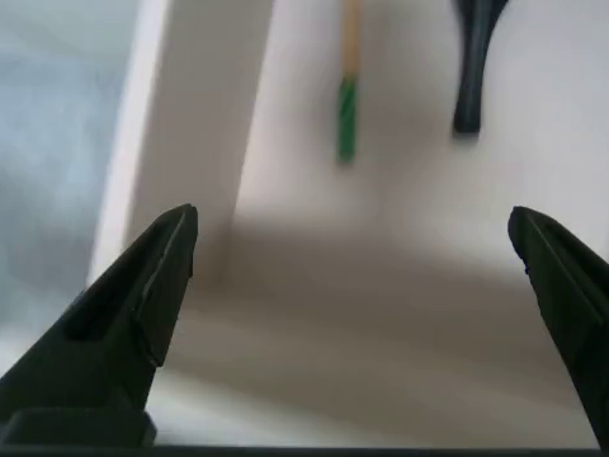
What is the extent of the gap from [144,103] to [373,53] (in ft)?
0.70

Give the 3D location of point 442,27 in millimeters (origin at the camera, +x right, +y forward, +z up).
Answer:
(121, 356, 177)

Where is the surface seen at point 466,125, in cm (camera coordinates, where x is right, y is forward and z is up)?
(13.6, 33.9, 8.7)

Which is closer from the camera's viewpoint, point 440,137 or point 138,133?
point 138,133

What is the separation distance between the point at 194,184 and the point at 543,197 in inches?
10.96

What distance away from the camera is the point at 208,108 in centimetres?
31.0

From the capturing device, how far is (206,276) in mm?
358

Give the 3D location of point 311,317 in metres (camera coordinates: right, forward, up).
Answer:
(0.007, 0.369, -0.080)

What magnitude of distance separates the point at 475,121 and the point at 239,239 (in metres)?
0.23

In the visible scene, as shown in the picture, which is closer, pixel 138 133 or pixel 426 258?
pixel 138 133

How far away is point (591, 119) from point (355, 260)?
8.88 inches

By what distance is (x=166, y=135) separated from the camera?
265 mm

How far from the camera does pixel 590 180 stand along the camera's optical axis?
12.59 inches

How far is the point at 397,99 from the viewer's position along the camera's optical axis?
1.184 ft

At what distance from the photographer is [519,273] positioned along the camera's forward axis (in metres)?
0.33

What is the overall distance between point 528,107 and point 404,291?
18.7 centimetres

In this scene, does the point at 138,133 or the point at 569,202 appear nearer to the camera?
the point at 138,133

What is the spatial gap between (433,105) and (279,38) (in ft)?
0.50

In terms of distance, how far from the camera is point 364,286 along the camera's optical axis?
14.19 inches

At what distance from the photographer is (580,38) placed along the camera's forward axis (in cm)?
32.5

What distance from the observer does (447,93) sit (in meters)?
0.35
